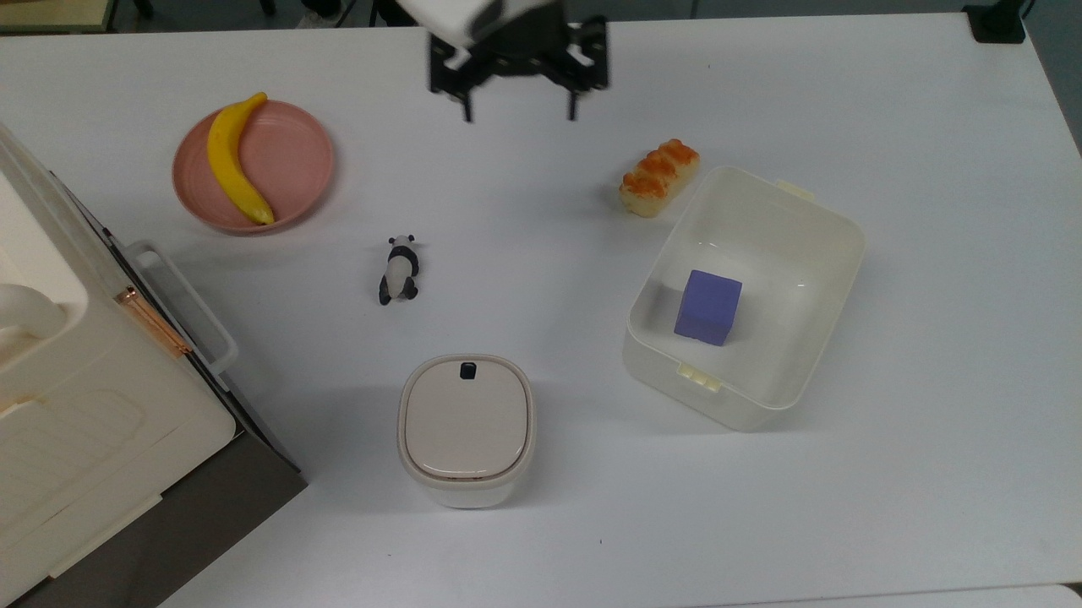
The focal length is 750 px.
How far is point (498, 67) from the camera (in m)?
0.597
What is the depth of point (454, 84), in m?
0.635
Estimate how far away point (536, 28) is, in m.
0.540
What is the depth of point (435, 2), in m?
0.477
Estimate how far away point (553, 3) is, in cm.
53.0
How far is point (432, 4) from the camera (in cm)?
47.7
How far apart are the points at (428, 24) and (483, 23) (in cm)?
3.6
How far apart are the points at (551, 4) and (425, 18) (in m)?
0.097
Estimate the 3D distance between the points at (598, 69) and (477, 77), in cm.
9.9
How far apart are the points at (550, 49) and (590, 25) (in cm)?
3.6
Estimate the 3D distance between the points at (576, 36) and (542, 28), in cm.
5.5
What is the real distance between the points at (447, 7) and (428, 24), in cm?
1.9
